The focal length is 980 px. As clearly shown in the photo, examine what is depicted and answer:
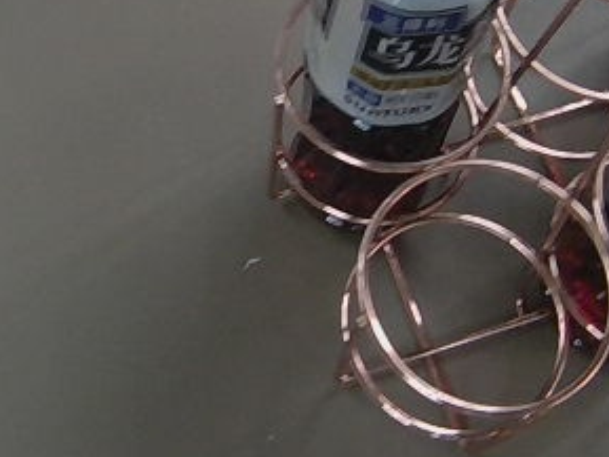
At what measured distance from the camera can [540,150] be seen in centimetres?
47.4

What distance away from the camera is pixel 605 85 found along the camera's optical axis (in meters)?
0.49

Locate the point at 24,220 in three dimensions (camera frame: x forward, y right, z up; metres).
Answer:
(0.464, -0.134, 0.004)

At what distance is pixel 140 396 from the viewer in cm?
44.5

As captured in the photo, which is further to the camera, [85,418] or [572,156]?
[572,156]

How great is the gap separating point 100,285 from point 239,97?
0.11 metres

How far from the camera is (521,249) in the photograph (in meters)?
0.46

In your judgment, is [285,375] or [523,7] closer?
[285,375]

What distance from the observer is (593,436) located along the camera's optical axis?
447 mm

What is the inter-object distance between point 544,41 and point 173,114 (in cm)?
17.9

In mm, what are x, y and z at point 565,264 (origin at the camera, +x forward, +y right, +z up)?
(450, 115, -15)

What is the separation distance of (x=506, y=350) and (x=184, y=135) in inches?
7.06

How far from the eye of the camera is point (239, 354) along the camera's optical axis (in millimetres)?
451

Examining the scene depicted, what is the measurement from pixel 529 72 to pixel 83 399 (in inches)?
10.41

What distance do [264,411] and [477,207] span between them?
137 millimetres

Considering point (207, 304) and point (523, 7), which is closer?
point (207, 304)

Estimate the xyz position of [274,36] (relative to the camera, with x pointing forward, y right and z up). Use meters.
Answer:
(0.490, -0.015, 0.097)

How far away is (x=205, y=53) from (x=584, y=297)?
0.693 ft

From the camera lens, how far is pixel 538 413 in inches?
17.64

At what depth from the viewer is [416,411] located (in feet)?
1.47

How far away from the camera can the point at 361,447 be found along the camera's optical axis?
44.3 centimetres
